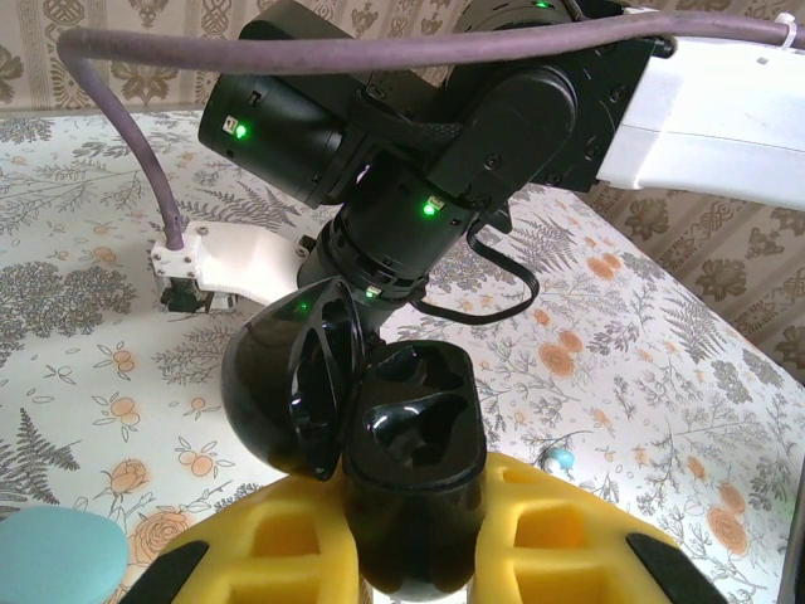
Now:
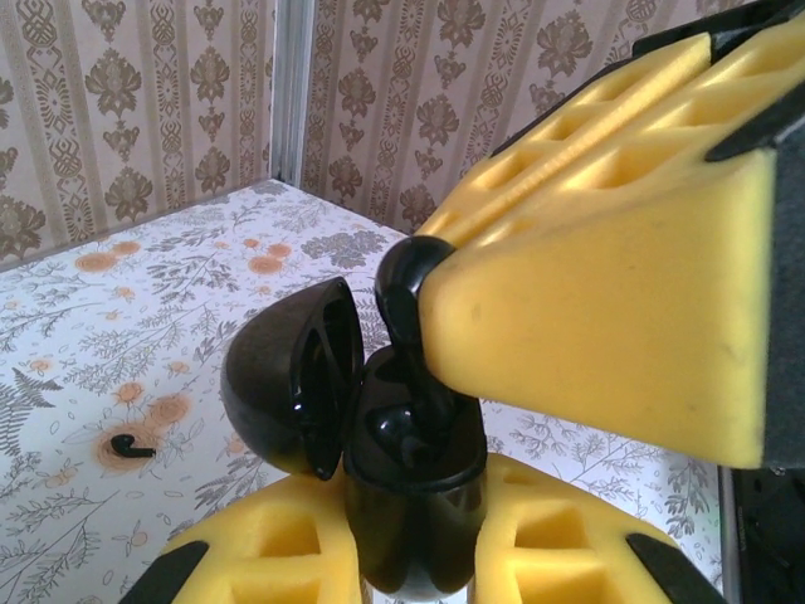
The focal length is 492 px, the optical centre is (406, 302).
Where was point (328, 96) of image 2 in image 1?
hidden
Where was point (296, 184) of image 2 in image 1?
hidden
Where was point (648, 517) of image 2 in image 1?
[734, 486]
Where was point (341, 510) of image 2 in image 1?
on the gripper
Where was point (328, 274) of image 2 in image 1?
hidden
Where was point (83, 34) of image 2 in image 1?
out of view
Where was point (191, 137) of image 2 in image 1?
[410, 36]
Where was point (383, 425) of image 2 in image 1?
on the gripper
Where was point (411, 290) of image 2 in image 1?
moved
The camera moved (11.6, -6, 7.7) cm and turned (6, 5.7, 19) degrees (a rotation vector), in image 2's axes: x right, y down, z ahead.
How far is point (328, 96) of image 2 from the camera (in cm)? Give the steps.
In image 1: hidden, so can't triangulate
Depth ≈ 77.8 cm
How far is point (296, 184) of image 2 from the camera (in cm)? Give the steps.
In image 1: hidden, so can't triangulate
Depth ≈ 87.3 cm
